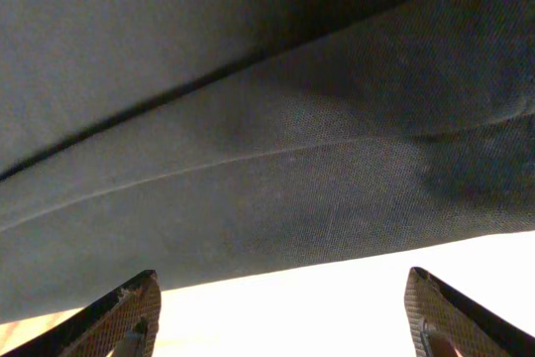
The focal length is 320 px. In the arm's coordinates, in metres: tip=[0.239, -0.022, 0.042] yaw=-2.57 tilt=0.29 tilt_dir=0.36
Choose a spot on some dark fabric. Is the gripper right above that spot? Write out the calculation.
Dark fabric: pixel (398, 139)
Where the gripper would land: (314, 213)
Offset right in the image ≈ 0.030 m
Offset up in the image ≈ 0.036 m
Image right, in the arm's axes = (cos(yaw), sin(yaw)) = (cos(-2.57), sin(-2.57)) = (-0.841, -0.541)
Image up, in the arm's axes = (-sin(yaw), cos(yaw)) = (0.541, -0.841)
Move = offset right × image right + offset up × image up = 0.030 × (-0.841, -0.541) + 0.036 × (0.541, -0.841) = (-0.006, -0.047) m
Goal = tip + move = (0.239, -0.022) + (-0.006, -0.047) = (0.233, -0.069) m
Length of the move = √((-0.006)² + (-0.047)²) = 0.047 m
Lined up (within 0.02 m)? 0.047 ≥ 0.02, so no
